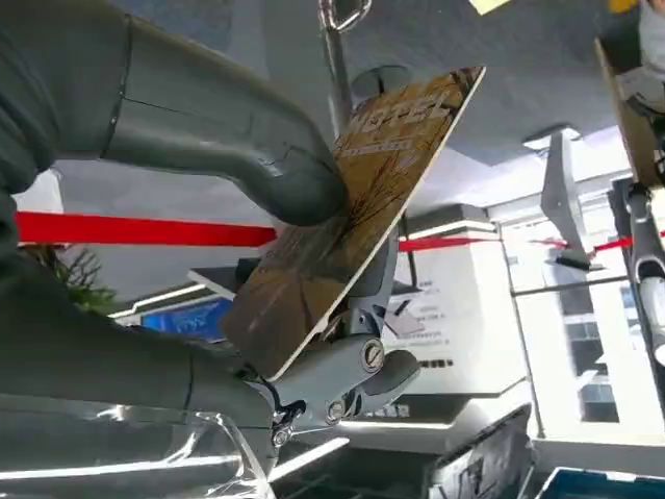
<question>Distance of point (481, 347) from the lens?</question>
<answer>200.9in from the camera.</answer>
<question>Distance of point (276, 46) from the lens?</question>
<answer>41.6in from the camera.</answer>
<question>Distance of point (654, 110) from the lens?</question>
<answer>61.2in from the camera.</answer>
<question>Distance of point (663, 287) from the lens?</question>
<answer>59.9in from the camera.</answer>
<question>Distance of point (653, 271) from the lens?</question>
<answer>60.6in from the camera.</answer>
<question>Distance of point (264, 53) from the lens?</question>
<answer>40.8in from the camera.</answer>
